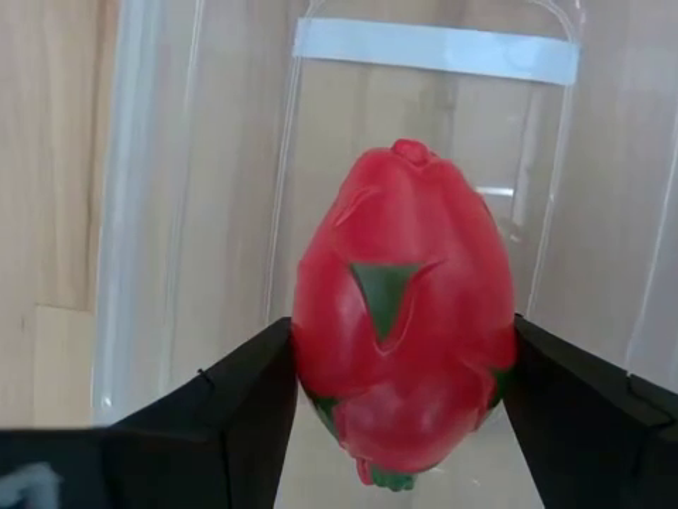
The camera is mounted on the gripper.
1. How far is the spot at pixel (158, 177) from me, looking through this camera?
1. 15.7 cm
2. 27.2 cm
1
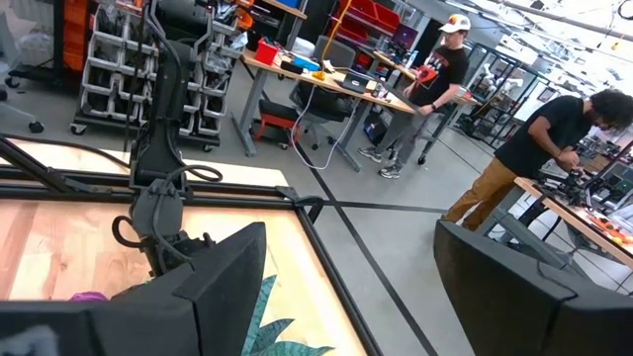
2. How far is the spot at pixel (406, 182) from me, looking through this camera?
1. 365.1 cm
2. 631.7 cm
1
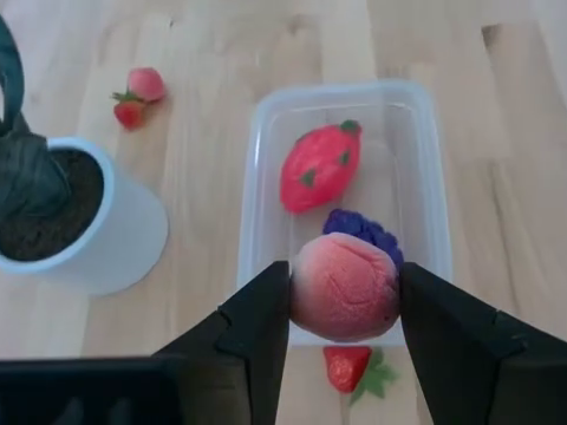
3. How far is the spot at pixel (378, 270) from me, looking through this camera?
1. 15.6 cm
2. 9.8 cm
2
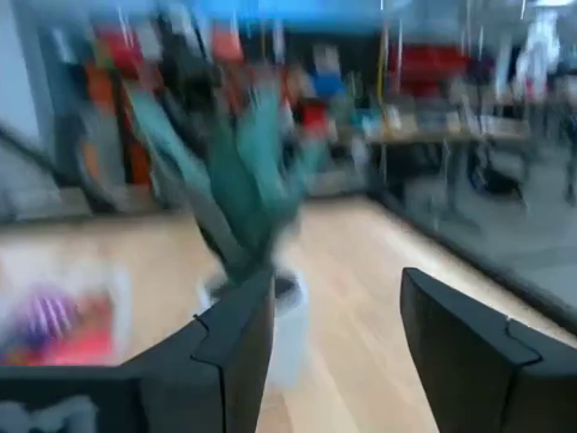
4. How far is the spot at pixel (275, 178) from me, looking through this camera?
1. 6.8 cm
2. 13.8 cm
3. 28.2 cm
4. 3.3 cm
3
